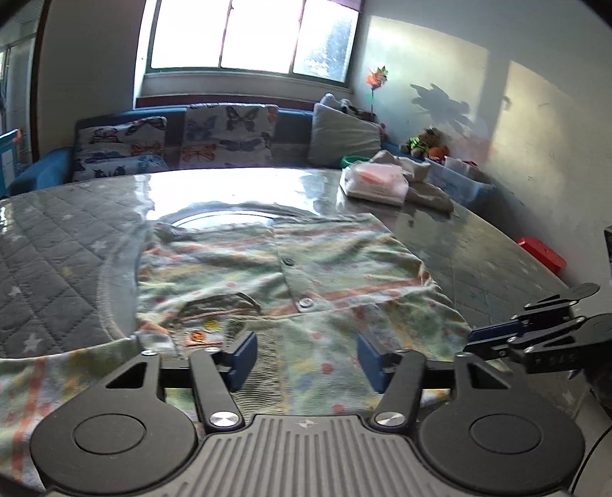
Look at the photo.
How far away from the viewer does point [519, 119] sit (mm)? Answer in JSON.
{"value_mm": 1220}

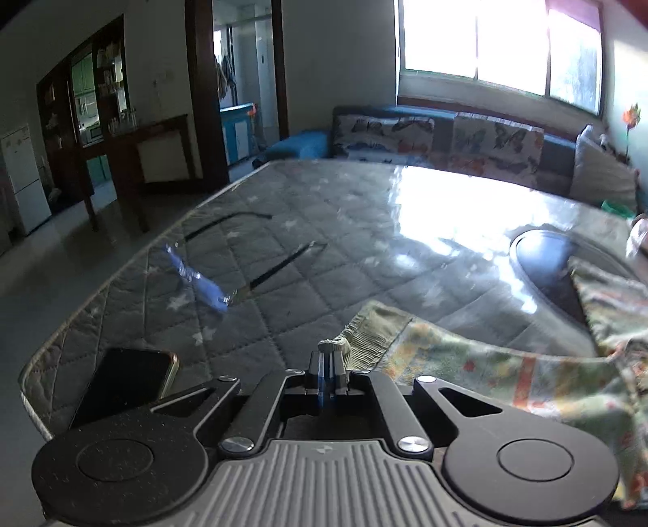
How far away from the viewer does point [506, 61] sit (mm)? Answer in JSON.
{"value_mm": 1745}

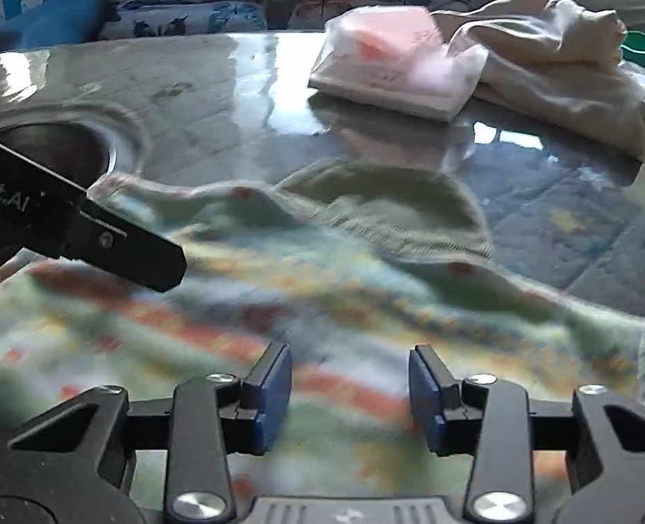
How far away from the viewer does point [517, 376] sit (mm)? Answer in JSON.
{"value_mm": 173}

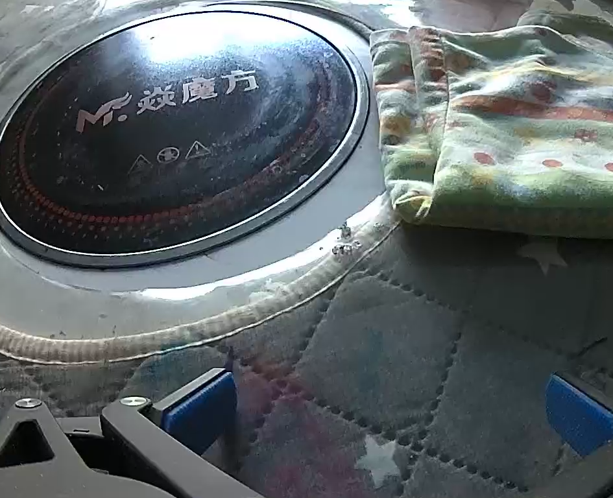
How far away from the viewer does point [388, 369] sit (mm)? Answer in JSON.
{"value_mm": 168}

